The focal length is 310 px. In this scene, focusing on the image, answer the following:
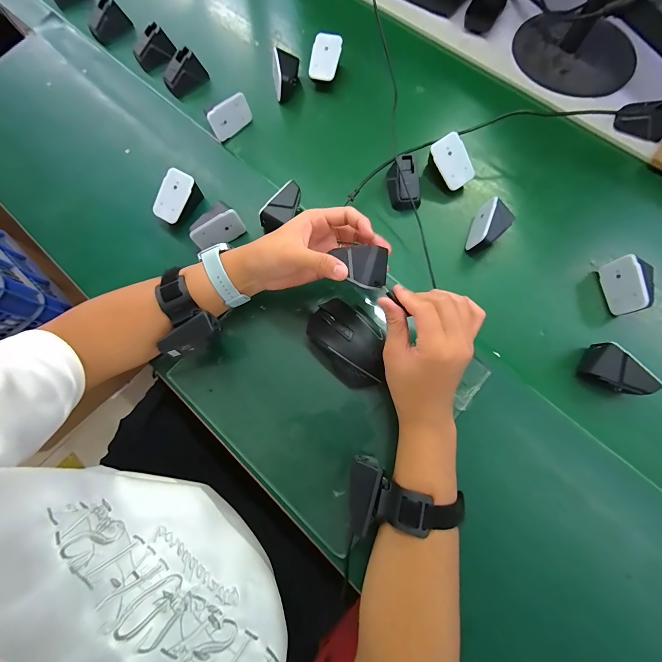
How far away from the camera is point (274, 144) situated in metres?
0.523

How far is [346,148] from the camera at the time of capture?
0.530 metres

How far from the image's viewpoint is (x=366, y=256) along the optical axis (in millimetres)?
302

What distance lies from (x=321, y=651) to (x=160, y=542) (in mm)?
266

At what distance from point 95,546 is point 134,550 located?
3.8cm

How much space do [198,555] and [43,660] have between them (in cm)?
15.9

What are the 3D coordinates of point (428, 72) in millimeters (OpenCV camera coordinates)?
(154, -406, 491)

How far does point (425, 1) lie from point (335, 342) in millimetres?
645

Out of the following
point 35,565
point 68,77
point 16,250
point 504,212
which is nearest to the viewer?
point 35,565

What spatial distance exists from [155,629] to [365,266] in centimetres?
36.3

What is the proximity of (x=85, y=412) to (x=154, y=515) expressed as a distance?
3.366 ft

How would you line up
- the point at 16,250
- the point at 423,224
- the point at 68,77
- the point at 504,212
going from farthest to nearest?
the point at 16,250
the point at 68,77
the point at 423,224
the point at 504,212

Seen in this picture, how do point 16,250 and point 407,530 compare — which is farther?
point 16,250

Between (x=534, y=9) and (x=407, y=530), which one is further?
(x=534, y=9)

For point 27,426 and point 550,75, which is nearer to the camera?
point 27,426

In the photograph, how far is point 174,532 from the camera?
0.347 meters

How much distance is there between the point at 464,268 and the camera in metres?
0.434

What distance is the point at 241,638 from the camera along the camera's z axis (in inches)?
11.19

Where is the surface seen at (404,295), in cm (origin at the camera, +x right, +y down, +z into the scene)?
(7.0, -3.4, 29.9)

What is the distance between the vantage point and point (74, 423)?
44.46 inches

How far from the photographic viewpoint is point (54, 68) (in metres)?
0.543

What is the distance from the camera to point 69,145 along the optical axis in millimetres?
495

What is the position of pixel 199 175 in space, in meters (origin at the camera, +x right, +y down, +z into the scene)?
(-0.202, -0.239, 0.480)
